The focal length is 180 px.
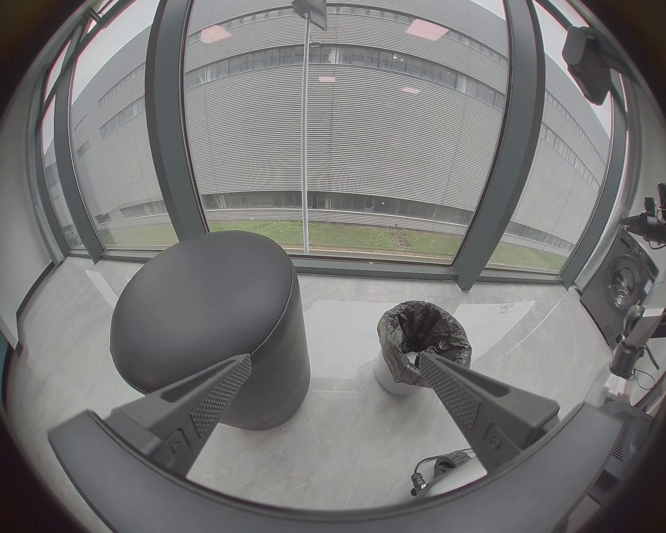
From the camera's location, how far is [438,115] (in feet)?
1.69

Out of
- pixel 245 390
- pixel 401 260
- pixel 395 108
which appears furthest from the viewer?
pixel 401 260

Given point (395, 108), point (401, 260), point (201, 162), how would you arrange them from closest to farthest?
point (395, 108) < point (201, 162) < point (401, 260)

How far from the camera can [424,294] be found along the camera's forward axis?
836 millimetres

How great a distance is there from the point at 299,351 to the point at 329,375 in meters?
0.33

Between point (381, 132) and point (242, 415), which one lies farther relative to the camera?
point (381, 132)

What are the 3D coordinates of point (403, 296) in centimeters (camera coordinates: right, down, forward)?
(33.6, 13.7, 82.4)

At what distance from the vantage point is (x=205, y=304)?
181 mm

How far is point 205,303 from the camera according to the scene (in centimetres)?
18.2

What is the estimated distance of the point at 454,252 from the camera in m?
0.92

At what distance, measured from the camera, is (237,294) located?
7.88 inches

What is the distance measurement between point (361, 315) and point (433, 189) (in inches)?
25.27

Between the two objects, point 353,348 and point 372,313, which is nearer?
point 353,348

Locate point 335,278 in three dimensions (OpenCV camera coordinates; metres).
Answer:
(0.015, 0.054, 0.892)

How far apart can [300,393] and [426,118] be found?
993 millimetres

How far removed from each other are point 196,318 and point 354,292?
2.319 feet

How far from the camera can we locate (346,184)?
72.2 centimetres

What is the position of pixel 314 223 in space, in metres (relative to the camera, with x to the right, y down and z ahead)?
(-0.089, -0.210, 0.838)

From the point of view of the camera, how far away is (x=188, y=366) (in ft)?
0.42

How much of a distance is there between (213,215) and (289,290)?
85.6 centimetres

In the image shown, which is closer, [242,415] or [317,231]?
[242,415]

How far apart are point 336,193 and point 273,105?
0.44 metres

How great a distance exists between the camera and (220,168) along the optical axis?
661 millimetres
